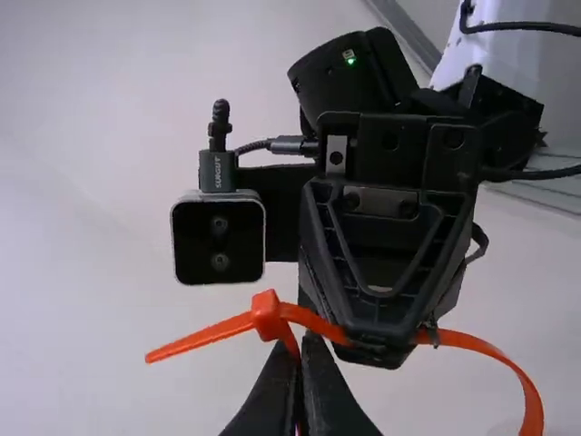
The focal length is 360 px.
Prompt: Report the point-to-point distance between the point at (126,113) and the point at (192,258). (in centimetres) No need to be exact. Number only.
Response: 77

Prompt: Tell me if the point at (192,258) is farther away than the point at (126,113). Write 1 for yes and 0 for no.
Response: 0

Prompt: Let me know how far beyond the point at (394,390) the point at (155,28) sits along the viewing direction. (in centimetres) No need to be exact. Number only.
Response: 11

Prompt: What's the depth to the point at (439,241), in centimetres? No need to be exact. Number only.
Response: 12

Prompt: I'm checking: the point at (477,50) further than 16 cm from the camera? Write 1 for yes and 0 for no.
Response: 1

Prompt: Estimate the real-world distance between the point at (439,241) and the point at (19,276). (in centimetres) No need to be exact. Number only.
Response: 78

